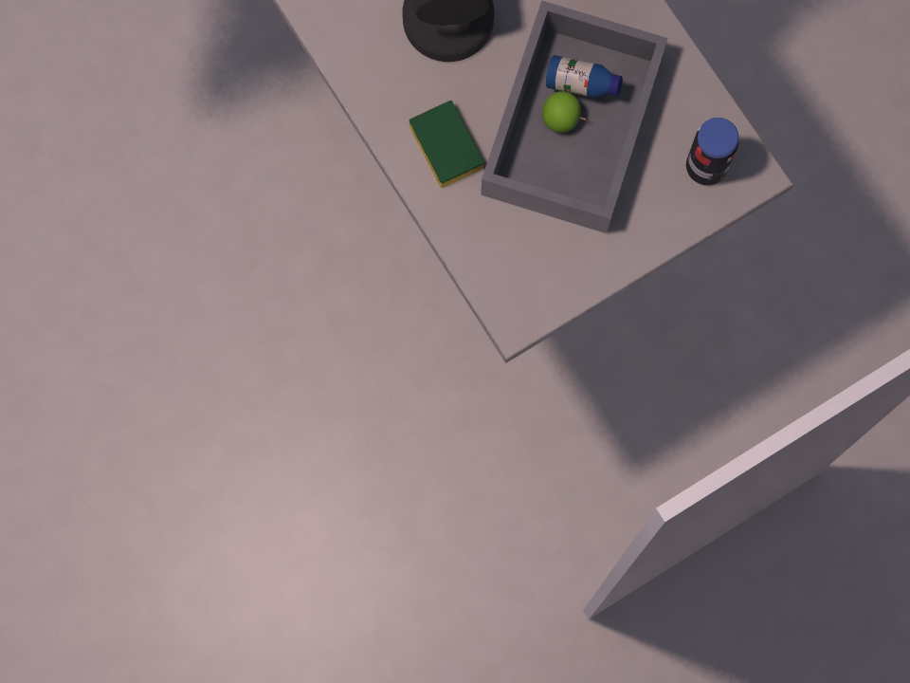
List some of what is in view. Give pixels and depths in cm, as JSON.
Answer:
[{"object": "sponge", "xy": [446, 143], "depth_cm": 282.8}, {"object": "jar", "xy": [712, 151], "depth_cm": 271.2}]

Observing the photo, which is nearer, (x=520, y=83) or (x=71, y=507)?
(x=520, y=83)

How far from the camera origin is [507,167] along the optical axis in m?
2.848

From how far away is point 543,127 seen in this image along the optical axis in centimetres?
286.3

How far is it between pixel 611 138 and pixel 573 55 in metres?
0.146

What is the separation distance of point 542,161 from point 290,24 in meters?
0.452

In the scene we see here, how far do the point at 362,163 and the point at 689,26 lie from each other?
738 millimetres

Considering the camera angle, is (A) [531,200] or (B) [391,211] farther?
(B) [391,211]

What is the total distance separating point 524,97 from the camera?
2874 mm

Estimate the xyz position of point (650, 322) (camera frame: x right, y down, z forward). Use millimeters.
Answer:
(390, -39, 3717)

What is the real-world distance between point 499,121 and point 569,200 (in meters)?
0.196

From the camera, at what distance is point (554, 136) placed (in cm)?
285.9

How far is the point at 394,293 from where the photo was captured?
3732 millimetres

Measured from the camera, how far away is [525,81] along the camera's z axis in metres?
2.830

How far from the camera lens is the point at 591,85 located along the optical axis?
2.801m

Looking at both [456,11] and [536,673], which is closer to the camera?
[456,11]

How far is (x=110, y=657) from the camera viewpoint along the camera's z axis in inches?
140.35

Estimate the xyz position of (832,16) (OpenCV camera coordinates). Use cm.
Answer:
(78.4, -67.3, 386.9)
